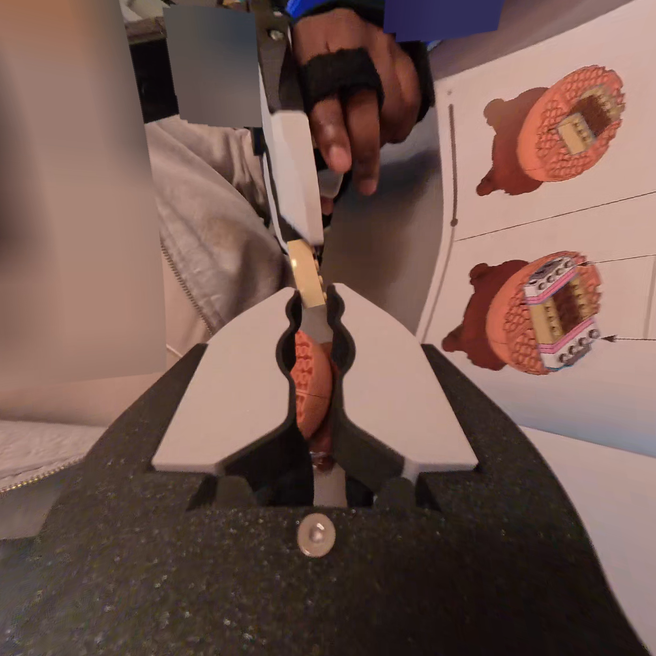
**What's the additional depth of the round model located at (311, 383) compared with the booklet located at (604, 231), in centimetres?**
4.8 cm

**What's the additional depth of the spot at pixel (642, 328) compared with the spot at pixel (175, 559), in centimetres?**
6.2 cm

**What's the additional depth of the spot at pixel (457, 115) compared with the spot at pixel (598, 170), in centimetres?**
8.1 cm

